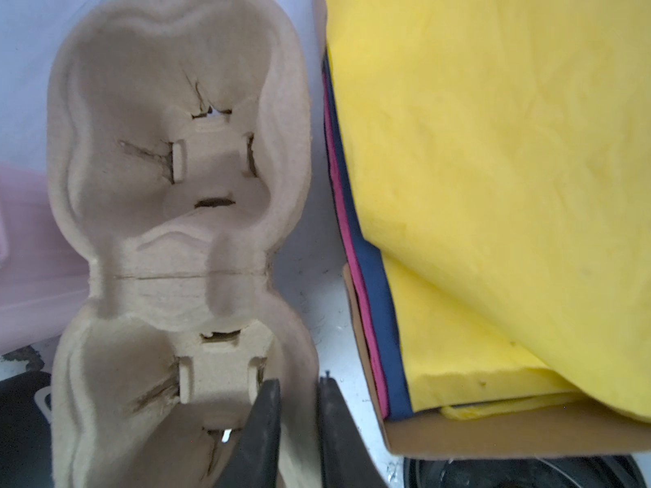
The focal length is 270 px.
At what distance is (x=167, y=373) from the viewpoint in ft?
0.421

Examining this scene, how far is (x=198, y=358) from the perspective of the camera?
0.131 m

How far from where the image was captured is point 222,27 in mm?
101

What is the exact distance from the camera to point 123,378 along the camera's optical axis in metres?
0.110

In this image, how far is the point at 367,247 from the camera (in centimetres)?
11.9

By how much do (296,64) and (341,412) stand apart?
10.6 centimetres

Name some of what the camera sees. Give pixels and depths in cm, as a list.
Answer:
- molded pulp cup carrier [182, 169]: 13.6 cm

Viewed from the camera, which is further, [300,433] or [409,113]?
[409,113]

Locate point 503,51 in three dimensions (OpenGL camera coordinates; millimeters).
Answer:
(70, 72, -115)

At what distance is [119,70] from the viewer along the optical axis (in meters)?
0.105

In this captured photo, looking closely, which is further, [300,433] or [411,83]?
[411,83]

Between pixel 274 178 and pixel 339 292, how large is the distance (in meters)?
0.080

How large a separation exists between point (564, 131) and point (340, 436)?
131 millimetres

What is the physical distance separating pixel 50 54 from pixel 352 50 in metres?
0.199

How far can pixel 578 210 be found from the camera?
0.114 meters

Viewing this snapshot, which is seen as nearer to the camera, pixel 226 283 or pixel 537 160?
pixel 226 283

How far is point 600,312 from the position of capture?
0.110 metres

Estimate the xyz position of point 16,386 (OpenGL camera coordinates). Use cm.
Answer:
(-16.1, -7.0, -12.8)
